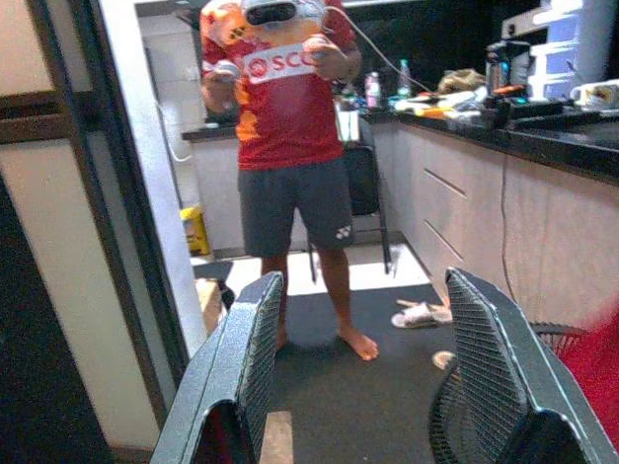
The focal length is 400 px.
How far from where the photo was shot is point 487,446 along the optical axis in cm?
8.2

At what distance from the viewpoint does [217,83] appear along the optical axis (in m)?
1.155

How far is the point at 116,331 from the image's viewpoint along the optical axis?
0.974 meters

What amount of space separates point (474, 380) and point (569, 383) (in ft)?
0.074

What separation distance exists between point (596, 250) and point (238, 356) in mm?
882

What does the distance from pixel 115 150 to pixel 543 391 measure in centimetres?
103.6

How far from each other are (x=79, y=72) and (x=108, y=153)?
0.583 ft

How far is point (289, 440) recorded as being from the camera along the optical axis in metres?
1.130

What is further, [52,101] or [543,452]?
[52,101]

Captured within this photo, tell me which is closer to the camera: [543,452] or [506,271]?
[543,452]

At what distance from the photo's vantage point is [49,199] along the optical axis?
890 millimetres

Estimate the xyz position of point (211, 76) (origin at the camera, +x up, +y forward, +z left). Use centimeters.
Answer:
(44.2, 114.5, 27.8)

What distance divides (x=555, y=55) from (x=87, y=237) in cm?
151.0

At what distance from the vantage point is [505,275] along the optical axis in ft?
3.696

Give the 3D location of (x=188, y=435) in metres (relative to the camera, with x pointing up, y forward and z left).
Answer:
(-0.034, 0.066, 0.020)

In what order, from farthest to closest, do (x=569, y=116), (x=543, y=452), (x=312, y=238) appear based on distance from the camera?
(x=312, y=238) > (x=569, y=116) > (x=543, y=452)

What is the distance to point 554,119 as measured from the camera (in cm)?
105.6

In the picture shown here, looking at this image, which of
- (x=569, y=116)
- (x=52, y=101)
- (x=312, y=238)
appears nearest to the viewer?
(x=52, y=101)

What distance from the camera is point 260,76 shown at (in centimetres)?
116.5

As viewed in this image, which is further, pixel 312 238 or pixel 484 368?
pixel 312 238

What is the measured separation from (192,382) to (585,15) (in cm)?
159.7

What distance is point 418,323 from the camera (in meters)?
1.559

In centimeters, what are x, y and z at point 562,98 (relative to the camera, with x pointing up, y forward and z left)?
(43.4, 129.4, -82.0)
